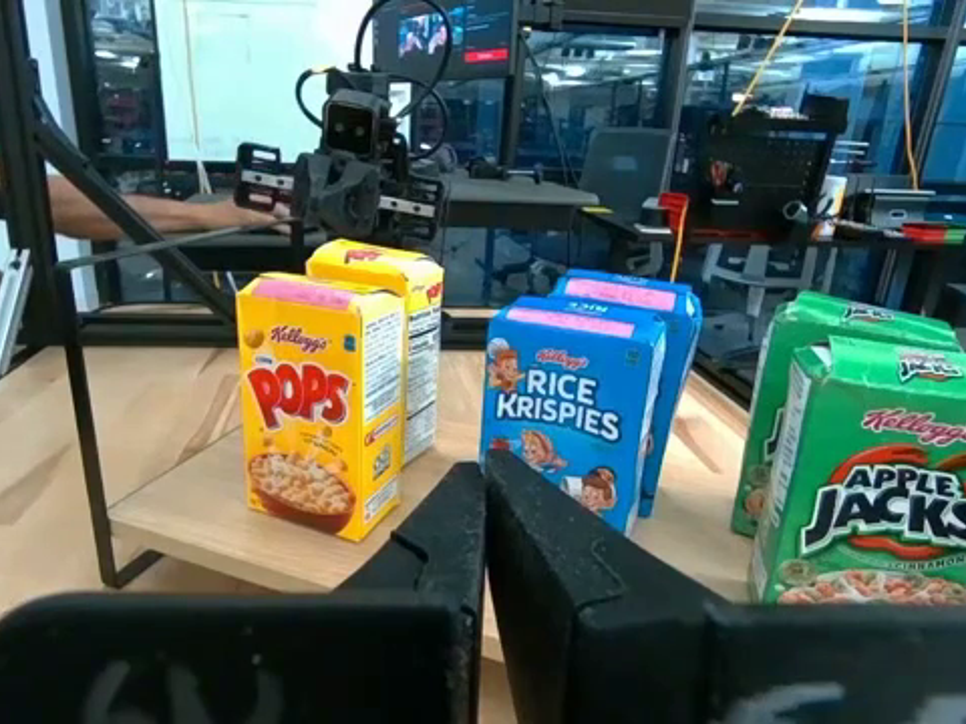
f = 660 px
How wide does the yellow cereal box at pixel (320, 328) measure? 8.1 cm
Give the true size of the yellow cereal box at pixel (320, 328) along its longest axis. 12.4 cm
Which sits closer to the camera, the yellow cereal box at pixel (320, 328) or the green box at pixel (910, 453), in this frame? The green box
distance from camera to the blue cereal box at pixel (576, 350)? 27.0 cm
